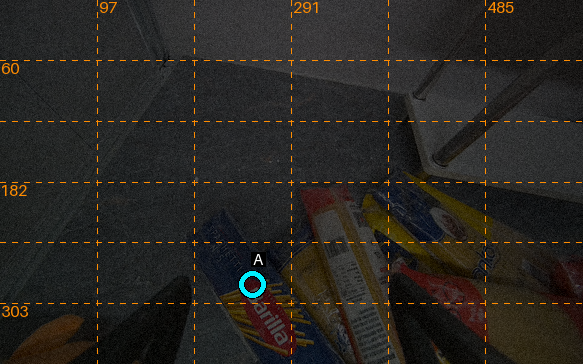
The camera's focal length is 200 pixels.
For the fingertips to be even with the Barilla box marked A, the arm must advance 0.096 metres.
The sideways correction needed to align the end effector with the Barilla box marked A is 0.043 metres left.
